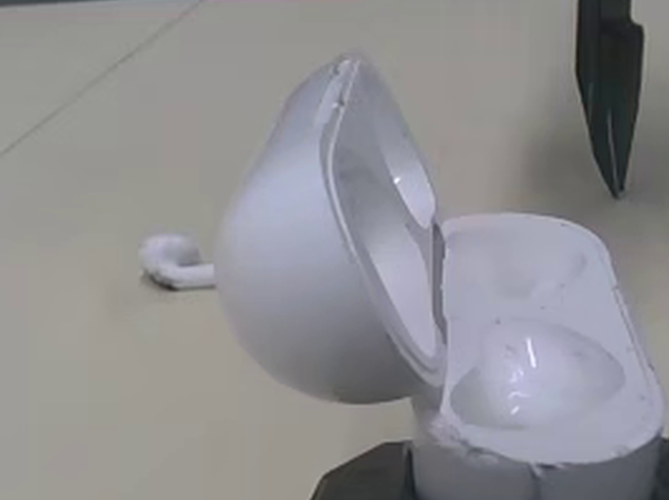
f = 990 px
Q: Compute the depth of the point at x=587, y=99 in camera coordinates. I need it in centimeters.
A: 29.5 centimetres
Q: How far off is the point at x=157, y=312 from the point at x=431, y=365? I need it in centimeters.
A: 21.4 centimetres
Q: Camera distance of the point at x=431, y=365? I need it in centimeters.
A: 8.0 centimetres
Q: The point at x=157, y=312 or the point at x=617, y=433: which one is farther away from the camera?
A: The point at x=157, y=312
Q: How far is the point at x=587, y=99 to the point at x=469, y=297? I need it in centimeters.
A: 21.8 centimetres
